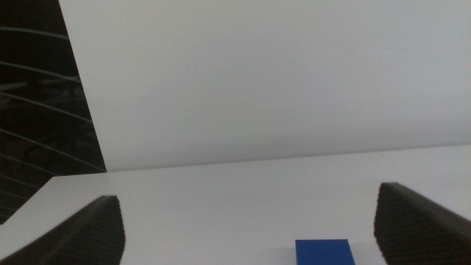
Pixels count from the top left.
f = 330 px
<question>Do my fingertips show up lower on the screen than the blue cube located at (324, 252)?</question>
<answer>No</answer>
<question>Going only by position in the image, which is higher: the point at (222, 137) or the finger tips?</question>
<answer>The point at (222, 137)</answer>
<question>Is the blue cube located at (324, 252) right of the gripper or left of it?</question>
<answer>Right</answer>
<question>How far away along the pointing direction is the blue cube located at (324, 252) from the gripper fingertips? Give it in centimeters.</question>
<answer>15.4 cm</answer>
